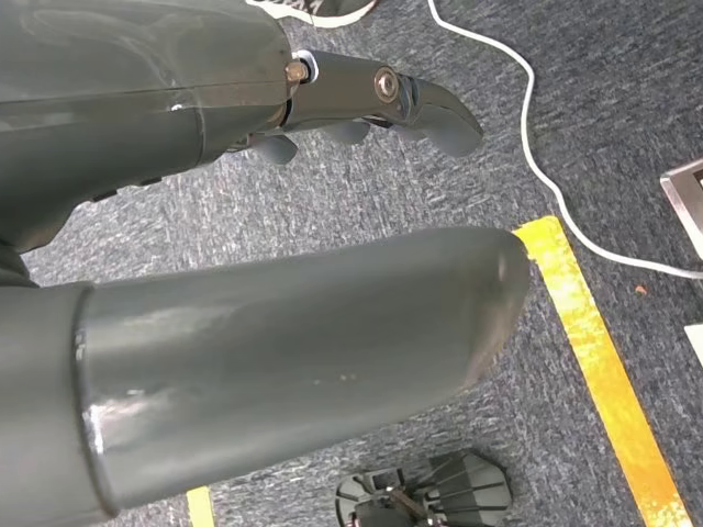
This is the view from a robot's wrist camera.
d(the spot at pixel (x=126, y=219), the spot at pixel (x=411, y=63)) (centimetres)	79.6
depth of the spot at pixel (x=411, y=63) (centimetres)	86.1
estimated 3D distance, the spot at pixel (x=512, y=359) to the spot at pixel (x=487, y=163) (centimetres)	30.5
the spot at pixel (x=565, y=458) distance to camera (centimetres)	63.0
lens-to-spot at pixel (x=512, y=359) distance (centimetres)	68.5
the spot at pixel (x=631, y=67) z distance from camera (centimetres)	68.6
the spot at pixel (x=126, y=219) observed depth (centimetres)	119.6
